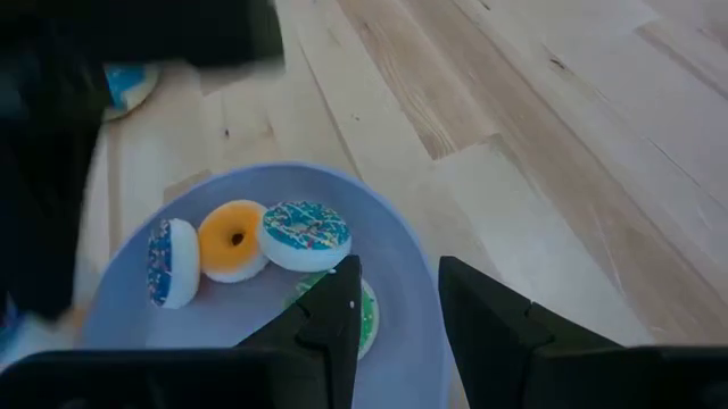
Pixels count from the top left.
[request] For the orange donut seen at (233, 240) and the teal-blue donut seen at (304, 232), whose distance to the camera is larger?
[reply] the orange donut
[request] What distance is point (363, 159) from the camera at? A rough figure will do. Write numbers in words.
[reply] two hundred thirty-seven millimetres
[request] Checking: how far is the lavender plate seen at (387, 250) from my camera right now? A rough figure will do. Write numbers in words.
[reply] one hundred ninety-two millimetres
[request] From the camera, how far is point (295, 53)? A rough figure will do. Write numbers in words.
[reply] two hundred ninety-six millimetres
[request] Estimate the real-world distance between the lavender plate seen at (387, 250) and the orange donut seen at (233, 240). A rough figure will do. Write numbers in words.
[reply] eighty-nine millimetres
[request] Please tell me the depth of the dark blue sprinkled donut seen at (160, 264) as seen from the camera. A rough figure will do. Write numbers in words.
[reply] one hundred ninety-one millimetres
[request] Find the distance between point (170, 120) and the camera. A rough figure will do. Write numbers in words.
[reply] two hundred ninety-four millimetres
